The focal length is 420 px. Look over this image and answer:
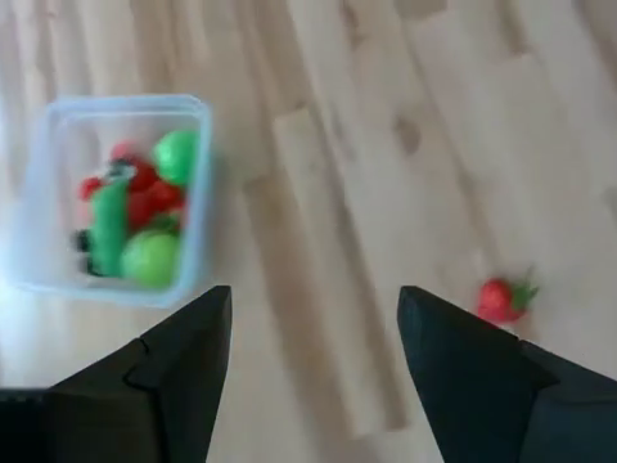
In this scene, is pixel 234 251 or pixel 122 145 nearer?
pixel 234 251

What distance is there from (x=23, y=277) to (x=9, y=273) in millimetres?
19

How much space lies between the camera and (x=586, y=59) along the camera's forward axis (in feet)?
1.120

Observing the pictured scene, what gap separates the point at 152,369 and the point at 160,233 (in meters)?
0.308

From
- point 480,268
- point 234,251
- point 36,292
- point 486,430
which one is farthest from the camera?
point 36,292

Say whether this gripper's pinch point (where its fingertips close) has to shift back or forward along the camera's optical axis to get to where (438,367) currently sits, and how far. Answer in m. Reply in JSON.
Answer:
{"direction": "back", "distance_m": 0.023}

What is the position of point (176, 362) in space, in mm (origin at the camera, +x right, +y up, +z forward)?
(-21, -21, 65)

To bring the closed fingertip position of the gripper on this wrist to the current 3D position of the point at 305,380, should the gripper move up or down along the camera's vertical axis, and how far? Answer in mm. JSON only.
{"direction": "down", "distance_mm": 102}

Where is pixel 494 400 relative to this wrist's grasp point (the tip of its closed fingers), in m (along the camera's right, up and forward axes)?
(0.026, -0.007, -0.041)

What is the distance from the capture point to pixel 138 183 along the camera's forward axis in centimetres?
36.8

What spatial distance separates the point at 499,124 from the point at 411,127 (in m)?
0.069

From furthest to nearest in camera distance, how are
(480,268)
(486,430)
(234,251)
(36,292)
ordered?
1. (36,292)
2. (234,251)
3. (480,268)
4. (486,430)

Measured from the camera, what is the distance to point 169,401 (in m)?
0.061

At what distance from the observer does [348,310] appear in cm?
34.4

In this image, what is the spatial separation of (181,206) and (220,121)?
0.095 metres

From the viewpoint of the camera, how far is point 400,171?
35.6 centimetres

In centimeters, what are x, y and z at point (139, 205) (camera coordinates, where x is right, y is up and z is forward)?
(-15.0, 2.3, 35.9)

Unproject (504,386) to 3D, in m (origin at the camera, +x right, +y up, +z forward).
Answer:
(0.031, -0.024, 0.066)

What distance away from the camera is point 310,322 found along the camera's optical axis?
34.8 centimetres

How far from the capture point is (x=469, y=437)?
7.6 cm

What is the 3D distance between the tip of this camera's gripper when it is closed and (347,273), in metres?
0.242

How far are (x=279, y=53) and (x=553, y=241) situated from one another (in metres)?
0.288

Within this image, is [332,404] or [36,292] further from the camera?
[36,292]

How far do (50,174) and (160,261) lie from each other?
0.198 meters

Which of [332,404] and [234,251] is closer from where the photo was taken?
[332,404]

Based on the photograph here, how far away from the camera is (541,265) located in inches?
12.67

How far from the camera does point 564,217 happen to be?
12.78 inches
